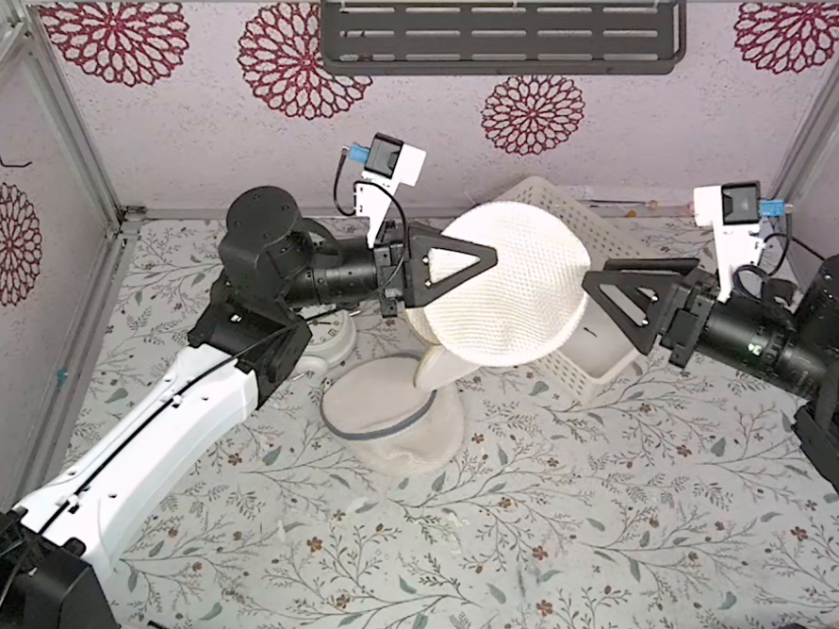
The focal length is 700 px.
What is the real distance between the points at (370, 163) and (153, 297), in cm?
67.3
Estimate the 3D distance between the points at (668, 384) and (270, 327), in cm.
67.0
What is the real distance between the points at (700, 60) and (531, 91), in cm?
25.9
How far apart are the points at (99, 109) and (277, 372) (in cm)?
74.9
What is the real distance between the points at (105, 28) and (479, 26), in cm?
53.7
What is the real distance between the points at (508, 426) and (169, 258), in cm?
62.7
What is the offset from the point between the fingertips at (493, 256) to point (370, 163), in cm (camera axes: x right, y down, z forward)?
-10.5, -7.6, -3.6
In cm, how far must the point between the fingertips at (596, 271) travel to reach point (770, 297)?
14.1
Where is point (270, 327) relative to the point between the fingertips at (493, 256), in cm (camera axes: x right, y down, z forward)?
-18.8, 5.9, -4.1
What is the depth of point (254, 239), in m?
0.531
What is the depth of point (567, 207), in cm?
115.8
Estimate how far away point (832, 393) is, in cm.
49.3
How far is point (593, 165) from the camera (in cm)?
124.8
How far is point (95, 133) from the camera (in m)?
1.140
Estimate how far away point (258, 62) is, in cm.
106.7
